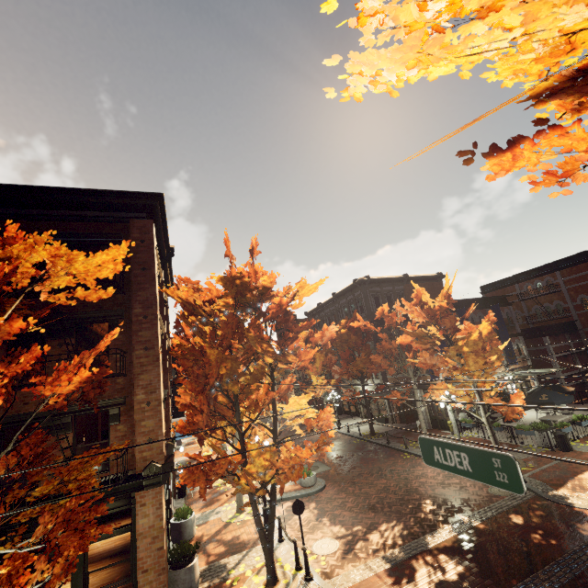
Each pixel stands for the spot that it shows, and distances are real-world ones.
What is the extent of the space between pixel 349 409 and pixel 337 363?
219 inches

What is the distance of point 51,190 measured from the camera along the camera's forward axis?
10531 millimetres

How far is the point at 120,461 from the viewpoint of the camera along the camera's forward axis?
8.52 m

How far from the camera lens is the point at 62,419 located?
30.0ft

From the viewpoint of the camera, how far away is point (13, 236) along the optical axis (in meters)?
6.89

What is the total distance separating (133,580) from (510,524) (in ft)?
41.2

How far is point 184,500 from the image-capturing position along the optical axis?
1738cm

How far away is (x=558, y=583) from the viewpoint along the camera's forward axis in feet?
25.4

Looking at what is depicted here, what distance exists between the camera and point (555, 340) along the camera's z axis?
26.4 m

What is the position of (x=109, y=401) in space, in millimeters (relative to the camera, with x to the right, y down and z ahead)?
(-6036, 3537, 9633)

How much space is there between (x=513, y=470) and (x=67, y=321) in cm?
1217

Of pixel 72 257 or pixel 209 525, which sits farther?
pixel 209 525

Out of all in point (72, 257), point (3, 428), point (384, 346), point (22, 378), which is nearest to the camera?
point (72, 257)

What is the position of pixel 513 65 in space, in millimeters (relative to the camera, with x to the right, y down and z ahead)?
(1884, -1963, 2527)

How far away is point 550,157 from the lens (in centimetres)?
271

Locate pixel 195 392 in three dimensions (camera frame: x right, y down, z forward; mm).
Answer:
(-2850, 2850, 8484)

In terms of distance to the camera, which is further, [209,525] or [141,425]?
[209,525]

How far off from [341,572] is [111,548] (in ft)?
34.7

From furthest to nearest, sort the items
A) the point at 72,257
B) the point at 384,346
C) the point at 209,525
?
the point at 384,346
the point at 209,525
the point at 72,257

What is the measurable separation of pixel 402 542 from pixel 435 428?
15.2m

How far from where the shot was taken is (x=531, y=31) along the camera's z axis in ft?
7.09

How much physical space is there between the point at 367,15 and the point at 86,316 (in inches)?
450

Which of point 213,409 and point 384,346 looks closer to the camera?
point 213,409
